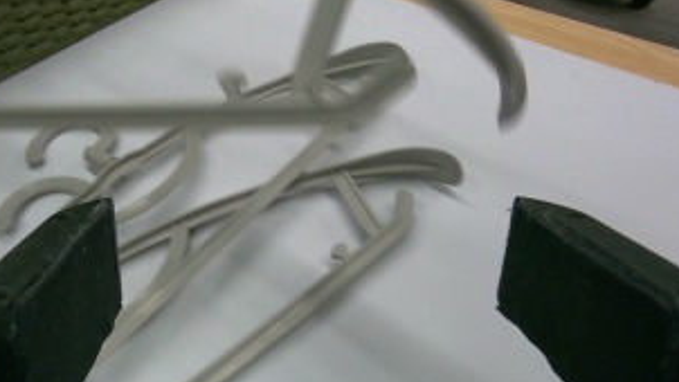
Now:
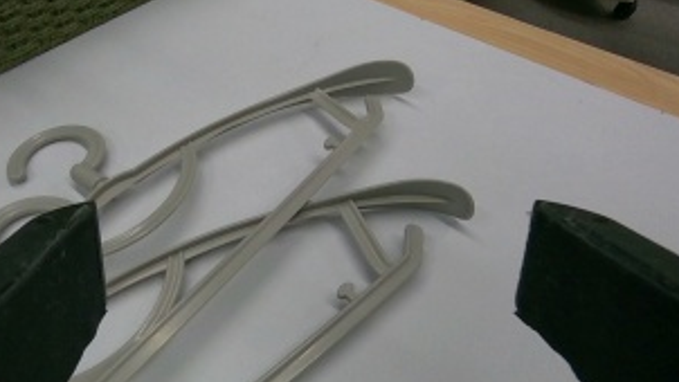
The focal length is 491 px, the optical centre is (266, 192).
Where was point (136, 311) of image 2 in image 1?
[143, 274]
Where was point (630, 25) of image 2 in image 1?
[649, 14]
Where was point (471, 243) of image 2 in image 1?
[460, 207]
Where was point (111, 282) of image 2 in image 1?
[120, 248]
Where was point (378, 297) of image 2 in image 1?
[370, 257]
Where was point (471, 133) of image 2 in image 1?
[463, 107]
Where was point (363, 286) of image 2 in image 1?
[355, 247]
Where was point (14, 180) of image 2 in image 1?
[33, 164]
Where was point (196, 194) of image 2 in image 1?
[200, 170]
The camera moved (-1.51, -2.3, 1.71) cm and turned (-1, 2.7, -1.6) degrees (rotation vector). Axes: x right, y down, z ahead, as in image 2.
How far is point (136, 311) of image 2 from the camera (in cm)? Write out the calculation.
Same point in image 1: (143, 274)
Lens distortion: small
Without the rotation = (143, 274) rotated by (1, -2.7, 1.6) degrees = (116, 262)
Parallax in y = 262 - 311 = -49 px
Pixels from centre = 262 - 192 = 70 px
Depth = (focal length * move down - pixels from centre * move ahead) / parallax = (491 * (-2.3) - 70 * 1.71) / (-49) = (-1129.3 - 119.7) / (-49) = -1249 / (-49) = 25.5 cm
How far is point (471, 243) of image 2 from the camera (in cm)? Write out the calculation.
Same point in image 1: (460, 207)
Lens distortion: small
Without the rotation = (460, 207) rotated by (1, -2.7, 1.6) degrees = (433, 203)
Parallax in y = 203 - 243 = -40 px
Pixels from centre = 203 - 192 = 11 px
Depth = (focal length * move down - pixels from centre * move ahead) / parallax = (491 * (-2.3) - 11 * 1.71) / (-40) = (-1129.3 - 18.81) / (-40) = -1148.11 / (-40) = 28.7 cm
